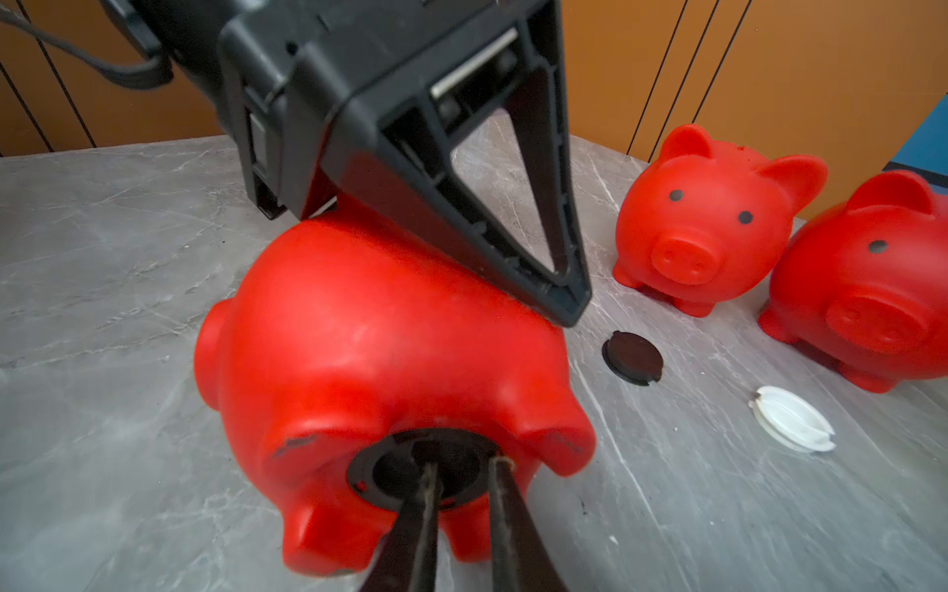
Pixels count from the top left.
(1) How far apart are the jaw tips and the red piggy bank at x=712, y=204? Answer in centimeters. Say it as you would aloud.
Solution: twenty centimetres
